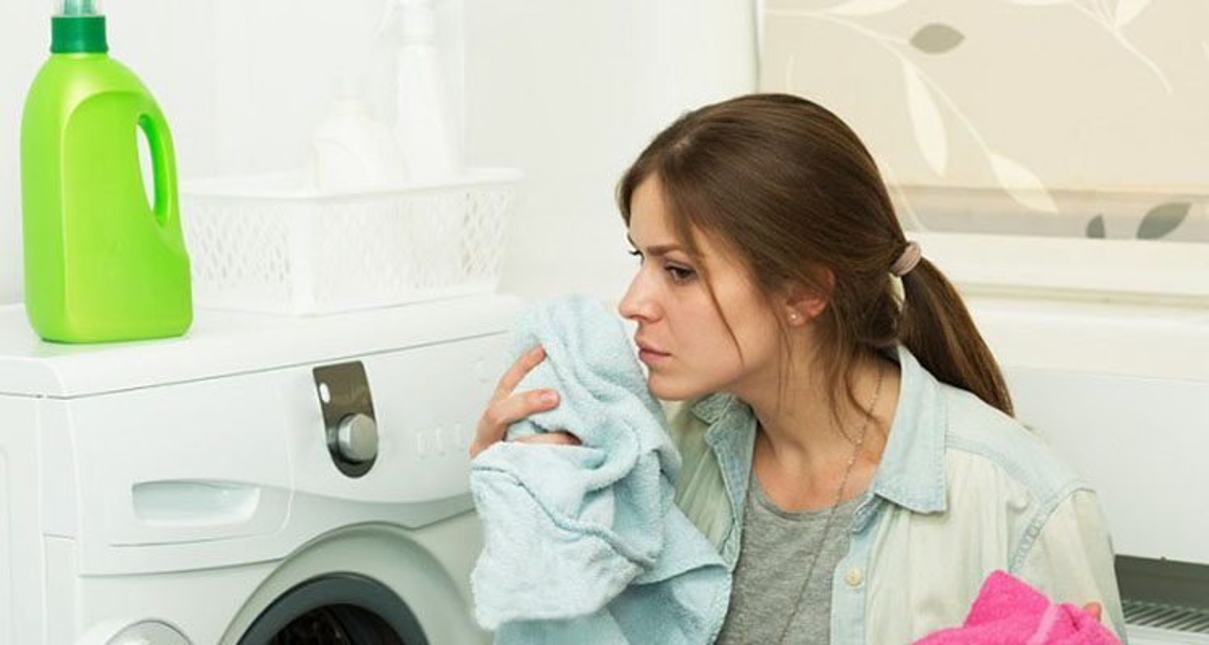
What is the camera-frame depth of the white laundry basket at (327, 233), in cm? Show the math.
Opposite edges: (186, 244), (509, 235)
Real size across the line of sight ≈ 25.3 cm
Size in pixels = √((509 − 186)² + (244 − 235)²) = 323 px
Focal length ≈ 2960 px
Depth = focal length × real size / size in pixels = 2960 × 25.3 / 323 = 231.9 cm
